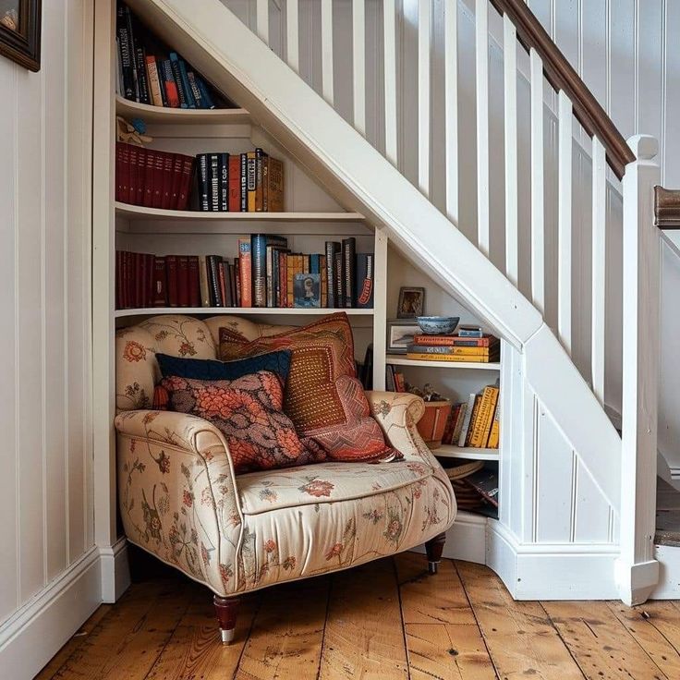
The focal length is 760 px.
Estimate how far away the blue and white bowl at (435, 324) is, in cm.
273.6
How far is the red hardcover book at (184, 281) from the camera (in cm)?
277.1
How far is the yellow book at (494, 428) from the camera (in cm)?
271.3
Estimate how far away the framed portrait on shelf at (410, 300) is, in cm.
298.2
